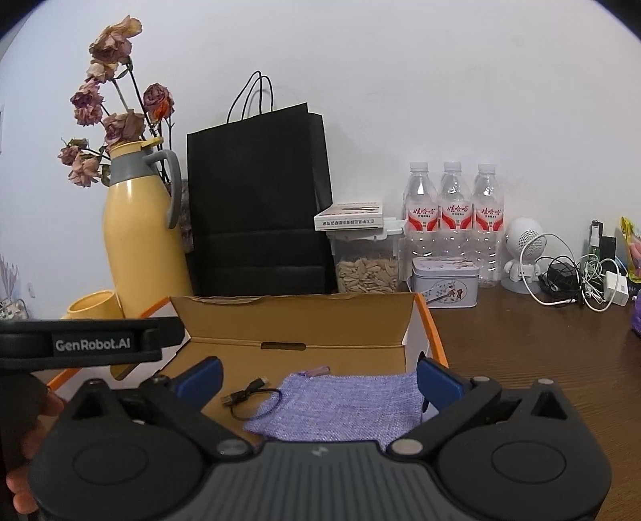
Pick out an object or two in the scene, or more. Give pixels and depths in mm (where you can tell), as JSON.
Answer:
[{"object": "open cardboard box", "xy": [296, 316], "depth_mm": 350}, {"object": "short black USB cable", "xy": [250, 396]}, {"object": "lilac woven cloth", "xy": [341, 405], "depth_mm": 238}, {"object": "wooden table", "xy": [521, 344], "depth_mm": 314}]

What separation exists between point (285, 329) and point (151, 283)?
237mm

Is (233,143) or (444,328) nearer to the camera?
(444,328)

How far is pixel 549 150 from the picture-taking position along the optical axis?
405 millimetres

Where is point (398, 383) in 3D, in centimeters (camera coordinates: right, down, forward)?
(6.8, 8.2, 24.4)

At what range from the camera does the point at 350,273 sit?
459 millimetres

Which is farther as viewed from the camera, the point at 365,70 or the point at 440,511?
the point at 365,70

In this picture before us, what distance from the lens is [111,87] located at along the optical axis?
54.8 centimetres

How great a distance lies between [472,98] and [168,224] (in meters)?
0.576

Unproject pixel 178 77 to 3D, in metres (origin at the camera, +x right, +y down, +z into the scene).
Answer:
(-0.338, -0.500, 0.513)

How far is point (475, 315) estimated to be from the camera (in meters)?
0.403

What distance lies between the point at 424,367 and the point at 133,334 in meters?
0.129

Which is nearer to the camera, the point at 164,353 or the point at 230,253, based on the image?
the point at 164,353

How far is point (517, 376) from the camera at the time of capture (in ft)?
0.852

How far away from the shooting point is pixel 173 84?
52.2 cm

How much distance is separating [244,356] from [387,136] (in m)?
0.440

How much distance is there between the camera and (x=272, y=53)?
0.461 meters

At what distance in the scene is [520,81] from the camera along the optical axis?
0.370 meters
